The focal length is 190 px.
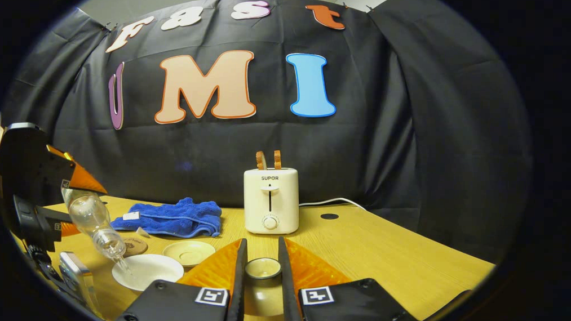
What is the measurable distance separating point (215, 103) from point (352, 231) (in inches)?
23.93

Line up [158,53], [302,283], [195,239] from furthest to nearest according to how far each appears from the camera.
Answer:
[158,53] → [195,239] → [302,283]

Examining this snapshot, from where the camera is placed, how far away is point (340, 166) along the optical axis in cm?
61.9

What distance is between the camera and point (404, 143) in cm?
55.9

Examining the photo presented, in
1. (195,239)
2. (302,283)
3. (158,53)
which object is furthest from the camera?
(158,53)

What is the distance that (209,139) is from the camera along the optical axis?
1.885 feet

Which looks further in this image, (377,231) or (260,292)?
(377,231)

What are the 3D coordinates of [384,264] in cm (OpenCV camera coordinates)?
(17.0, 19.1, 22.0)

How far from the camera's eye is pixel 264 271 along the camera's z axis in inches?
3.78

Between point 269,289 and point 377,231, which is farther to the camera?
point 377,231

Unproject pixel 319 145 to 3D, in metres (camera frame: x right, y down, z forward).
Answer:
(0.119, -0.058, 0.613)

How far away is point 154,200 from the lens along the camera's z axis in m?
0.565

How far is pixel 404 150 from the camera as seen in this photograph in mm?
560

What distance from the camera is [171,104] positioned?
529 mm

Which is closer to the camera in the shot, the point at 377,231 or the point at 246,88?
the point at 377,231

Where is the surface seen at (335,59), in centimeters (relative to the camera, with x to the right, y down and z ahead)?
(21.6, -46.3, 61.1)

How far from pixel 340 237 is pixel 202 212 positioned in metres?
0.339

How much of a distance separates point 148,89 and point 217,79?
29.2 cm

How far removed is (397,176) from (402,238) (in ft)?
1.113

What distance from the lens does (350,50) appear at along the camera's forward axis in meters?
0.616

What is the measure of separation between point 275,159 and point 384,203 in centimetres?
47.3

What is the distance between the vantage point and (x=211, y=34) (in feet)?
1.785

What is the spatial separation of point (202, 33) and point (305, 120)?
62.9cm
